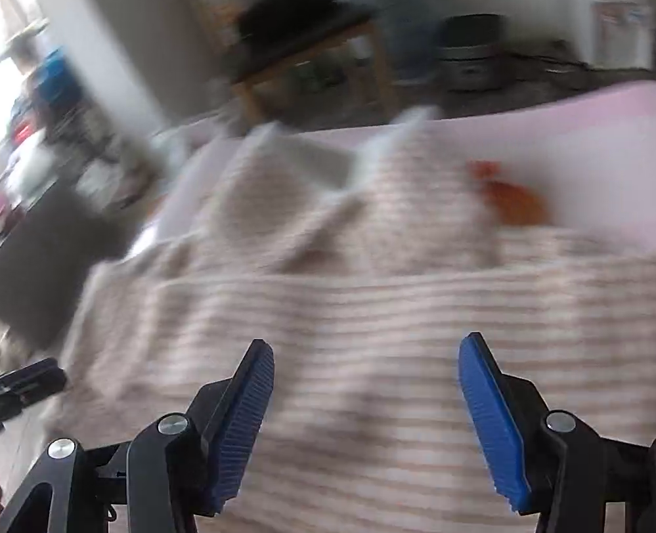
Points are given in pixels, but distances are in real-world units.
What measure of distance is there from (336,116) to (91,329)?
4.072ft

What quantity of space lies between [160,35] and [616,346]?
1.586 meters

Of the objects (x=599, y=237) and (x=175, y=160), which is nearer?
(x=599, y=237)

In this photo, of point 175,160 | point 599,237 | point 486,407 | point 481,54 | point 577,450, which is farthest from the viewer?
point 175,160

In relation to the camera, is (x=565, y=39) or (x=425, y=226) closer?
(x=425, y=226)

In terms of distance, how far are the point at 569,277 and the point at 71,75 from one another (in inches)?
76.55

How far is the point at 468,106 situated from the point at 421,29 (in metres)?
0.391

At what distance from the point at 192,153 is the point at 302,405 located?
1398mm

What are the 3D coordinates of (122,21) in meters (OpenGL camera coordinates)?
(-0.740, 0.831, -1.087)

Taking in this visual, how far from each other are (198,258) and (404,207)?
0.628 feet

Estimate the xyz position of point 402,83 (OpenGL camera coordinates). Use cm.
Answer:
(27.4, 69.3, -139.8)

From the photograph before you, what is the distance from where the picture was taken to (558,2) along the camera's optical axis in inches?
43.78

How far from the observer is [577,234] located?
23.9 centimetres

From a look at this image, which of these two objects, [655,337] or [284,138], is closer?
[655,337]

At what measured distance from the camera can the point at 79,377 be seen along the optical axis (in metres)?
0.318

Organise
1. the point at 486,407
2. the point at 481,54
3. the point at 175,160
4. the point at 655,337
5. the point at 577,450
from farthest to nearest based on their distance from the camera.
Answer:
the point at 175,160 → the point at 481,54 → the point at 655,337 → the point at 486,407 → the point at 577,450

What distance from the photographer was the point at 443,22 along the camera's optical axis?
1216 mm

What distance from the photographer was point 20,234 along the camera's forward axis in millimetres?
1067

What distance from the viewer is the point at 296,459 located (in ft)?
0.642

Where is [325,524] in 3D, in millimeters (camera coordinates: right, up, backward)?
(-4, -124, -167)

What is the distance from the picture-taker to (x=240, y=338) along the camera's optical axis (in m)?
0.262

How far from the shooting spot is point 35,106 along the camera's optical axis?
1400 mm

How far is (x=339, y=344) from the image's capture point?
0.234 metres
